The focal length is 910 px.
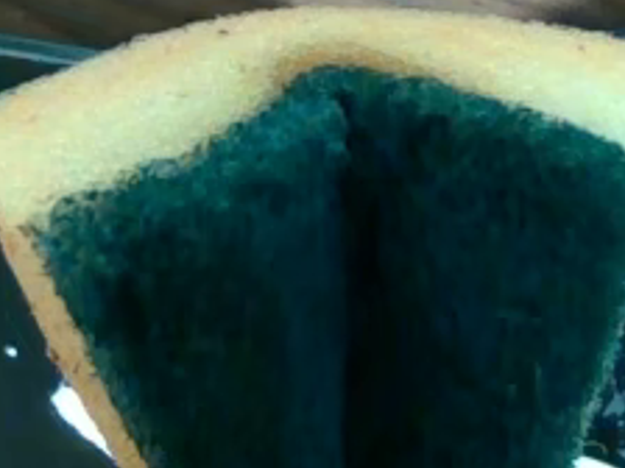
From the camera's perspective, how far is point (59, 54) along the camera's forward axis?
297 millimetres

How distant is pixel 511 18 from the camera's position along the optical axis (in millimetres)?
311

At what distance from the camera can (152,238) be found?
60 mm

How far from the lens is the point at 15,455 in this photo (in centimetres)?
33.1

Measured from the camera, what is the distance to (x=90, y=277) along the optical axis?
0.195 ft
